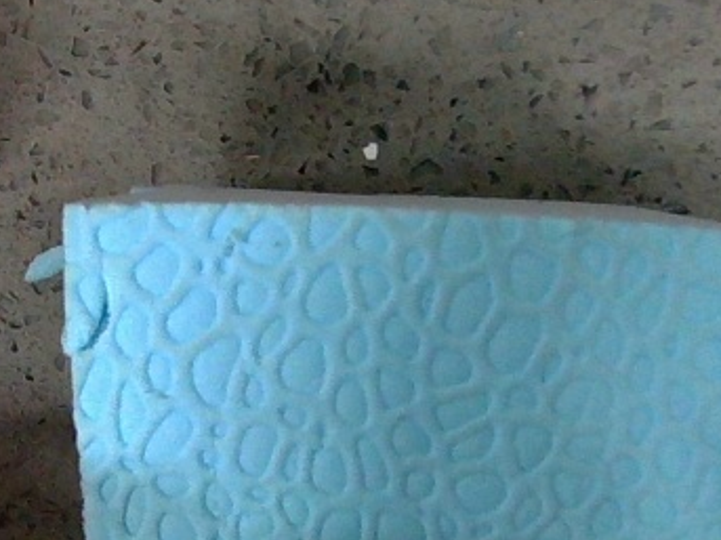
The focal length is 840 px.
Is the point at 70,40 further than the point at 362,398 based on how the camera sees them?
Yes

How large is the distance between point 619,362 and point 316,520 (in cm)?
2.7

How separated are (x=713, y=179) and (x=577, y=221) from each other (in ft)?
0.26

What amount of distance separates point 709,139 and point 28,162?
0.336 feet

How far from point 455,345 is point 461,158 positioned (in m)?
0.07

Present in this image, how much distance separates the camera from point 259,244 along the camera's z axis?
65mm

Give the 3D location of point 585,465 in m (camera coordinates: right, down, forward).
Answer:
(0.018, 0.015, 0.066)

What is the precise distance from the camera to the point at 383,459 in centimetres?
6.5

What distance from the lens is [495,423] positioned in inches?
2.57

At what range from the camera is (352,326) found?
6.5 centimetres

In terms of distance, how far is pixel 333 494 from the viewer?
6.6 cm

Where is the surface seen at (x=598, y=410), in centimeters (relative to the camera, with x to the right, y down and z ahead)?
(1.8, 1.1, 6.5)

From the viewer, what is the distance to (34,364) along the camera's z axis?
0.13 metres

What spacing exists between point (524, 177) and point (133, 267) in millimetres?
78

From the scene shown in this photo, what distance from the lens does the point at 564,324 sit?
0.07 m

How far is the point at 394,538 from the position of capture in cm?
6.6

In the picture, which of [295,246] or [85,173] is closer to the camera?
[295,246]

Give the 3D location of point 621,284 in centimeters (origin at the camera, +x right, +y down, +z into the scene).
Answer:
(2.0, 0.1, 6.5)

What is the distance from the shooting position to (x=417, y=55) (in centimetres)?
12.8

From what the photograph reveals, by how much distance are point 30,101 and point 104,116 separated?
11 mm
